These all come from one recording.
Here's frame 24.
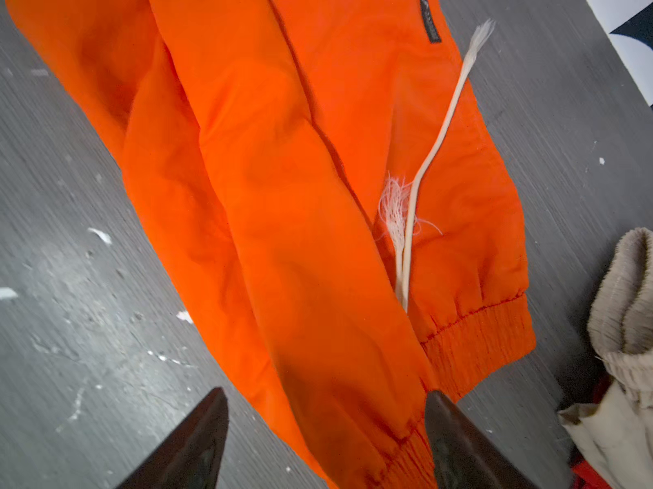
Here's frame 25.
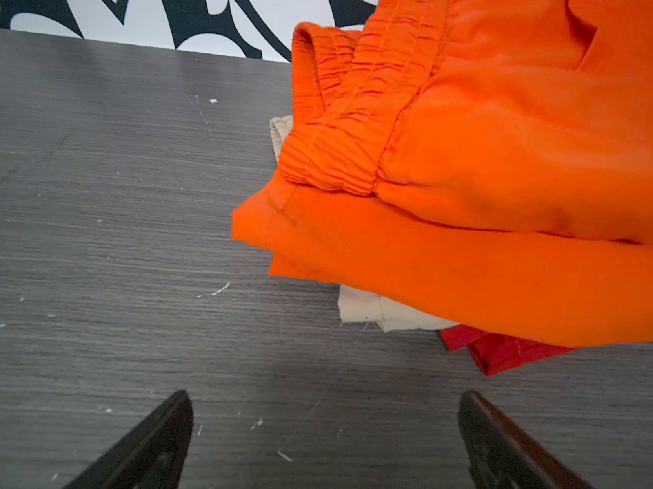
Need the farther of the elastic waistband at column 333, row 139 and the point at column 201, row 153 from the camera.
The point at column 201, row 153
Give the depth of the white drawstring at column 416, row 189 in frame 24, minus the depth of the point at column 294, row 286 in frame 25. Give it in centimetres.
5.1 cm
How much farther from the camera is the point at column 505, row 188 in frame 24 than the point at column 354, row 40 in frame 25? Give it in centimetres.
6.0 cm
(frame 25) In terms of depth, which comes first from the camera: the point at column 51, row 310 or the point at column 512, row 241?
The point at column 512, row 241
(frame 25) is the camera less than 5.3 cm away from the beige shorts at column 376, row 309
No
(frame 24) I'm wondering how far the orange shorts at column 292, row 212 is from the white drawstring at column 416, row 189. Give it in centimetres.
10.4 cm
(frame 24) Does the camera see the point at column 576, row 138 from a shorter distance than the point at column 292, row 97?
No
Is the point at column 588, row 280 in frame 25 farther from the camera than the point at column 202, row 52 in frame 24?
No
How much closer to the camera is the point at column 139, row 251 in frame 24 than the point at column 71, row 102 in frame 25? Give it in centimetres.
8.0 cm
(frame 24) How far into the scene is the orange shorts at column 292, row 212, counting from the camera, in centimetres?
17.9 cm
